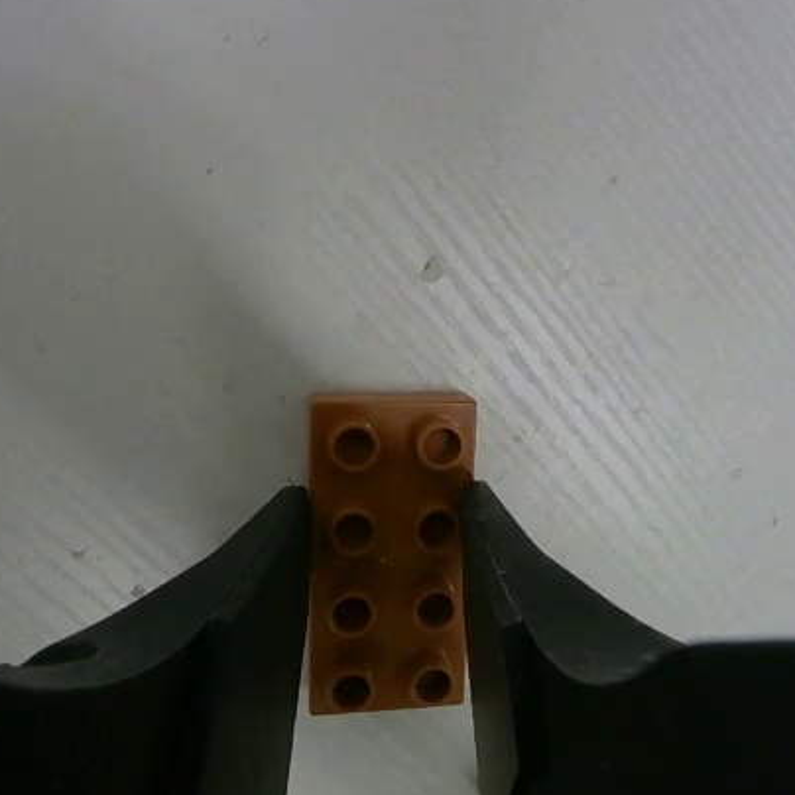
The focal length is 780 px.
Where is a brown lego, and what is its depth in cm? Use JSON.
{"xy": [392, 453], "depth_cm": 14.5}
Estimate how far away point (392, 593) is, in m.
0.150
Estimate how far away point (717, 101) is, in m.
0.151
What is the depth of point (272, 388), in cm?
14.8
